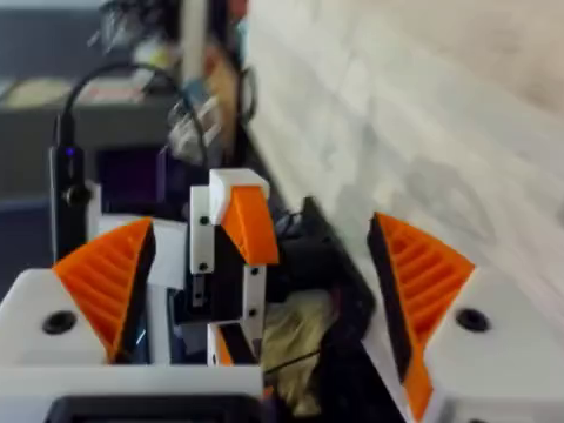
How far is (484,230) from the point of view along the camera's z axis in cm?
30.9

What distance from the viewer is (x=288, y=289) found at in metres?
0.50

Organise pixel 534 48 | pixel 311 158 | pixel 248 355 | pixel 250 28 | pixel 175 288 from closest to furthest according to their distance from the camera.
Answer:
pixel 534 48, pixel 248 355, pixel 175 288, pixel 311 158, pixel 250 28

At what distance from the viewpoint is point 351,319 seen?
0.50m

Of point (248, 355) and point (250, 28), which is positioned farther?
point (250, 28)

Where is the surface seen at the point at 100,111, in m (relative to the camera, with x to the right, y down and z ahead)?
(-1.352, -0.750, 3.107)

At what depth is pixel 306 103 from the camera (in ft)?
1.98

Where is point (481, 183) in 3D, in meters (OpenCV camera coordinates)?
(0.138, -0.019, 0.309)

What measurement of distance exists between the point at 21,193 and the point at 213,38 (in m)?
2.12

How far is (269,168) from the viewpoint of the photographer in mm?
786

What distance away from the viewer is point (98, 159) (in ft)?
5.58

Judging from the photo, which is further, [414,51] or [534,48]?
[414,51]

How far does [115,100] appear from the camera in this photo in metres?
3.22

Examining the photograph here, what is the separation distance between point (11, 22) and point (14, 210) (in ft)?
5.29

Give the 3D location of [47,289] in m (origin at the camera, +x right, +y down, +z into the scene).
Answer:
(-0.068, 0.023, 0.120)

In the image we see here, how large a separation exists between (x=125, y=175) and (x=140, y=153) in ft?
0.38

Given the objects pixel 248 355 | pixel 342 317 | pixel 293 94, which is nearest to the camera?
pixel 248 355

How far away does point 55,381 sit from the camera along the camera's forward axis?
0.303 ft

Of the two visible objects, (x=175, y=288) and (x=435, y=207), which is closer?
(x=435, y=207)

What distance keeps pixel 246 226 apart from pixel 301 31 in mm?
416

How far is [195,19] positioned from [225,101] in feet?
2.42

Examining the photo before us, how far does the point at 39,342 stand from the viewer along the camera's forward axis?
0.10 metres

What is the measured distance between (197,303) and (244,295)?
4.8 cm
